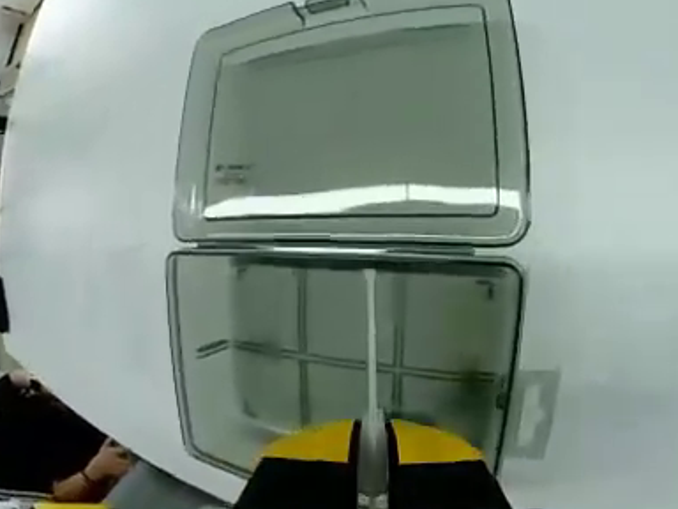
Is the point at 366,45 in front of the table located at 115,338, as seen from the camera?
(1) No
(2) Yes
2
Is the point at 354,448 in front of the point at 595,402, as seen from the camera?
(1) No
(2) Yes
2
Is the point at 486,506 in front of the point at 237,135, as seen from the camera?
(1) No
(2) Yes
2
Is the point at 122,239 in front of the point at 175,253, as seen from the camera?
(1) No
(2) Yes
1
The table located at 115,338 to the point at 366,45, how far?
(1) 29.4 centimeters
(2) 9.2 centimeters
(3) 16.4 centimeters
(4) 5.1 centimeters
1
